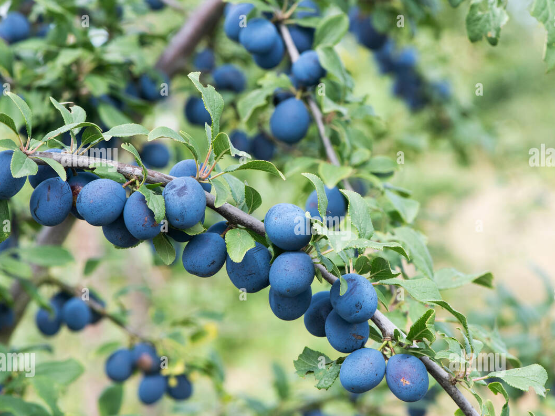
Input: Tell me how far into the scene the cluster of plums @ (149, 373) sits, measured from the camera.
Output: Its depth is about 94.0 centimetres.
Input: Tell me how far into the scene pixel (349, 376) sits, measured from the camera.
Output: Its depth is about 52.7 centimetres.
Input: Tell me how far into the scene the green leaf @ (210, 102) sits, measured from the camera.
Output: Its depth is about 55.3 centimetres.
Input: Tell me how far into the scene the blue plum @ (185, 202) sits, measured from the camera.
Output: Its depth is about 51.8 centimetres.
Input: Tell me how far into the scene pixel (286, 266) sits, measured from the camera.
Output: Its depth is about 52.0 centimetres.
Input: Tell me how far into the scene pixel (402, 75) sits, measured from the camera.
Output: Its depth is about 126.2 centimetres.
